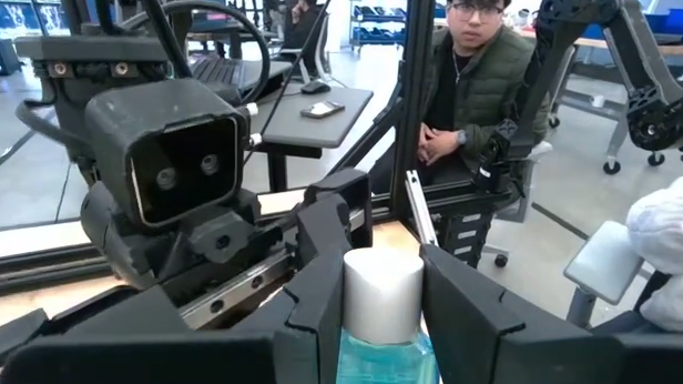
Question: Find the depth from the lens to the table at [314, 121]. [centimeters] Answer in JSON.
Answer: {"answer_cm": 100.3}

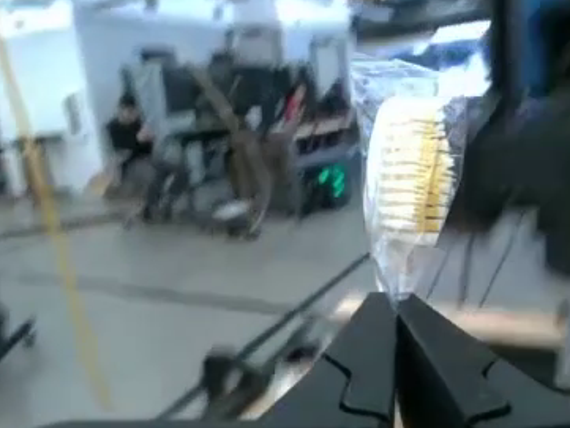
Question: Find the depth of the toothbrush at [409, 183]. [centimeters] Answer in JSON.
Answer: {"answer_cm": 10.1}

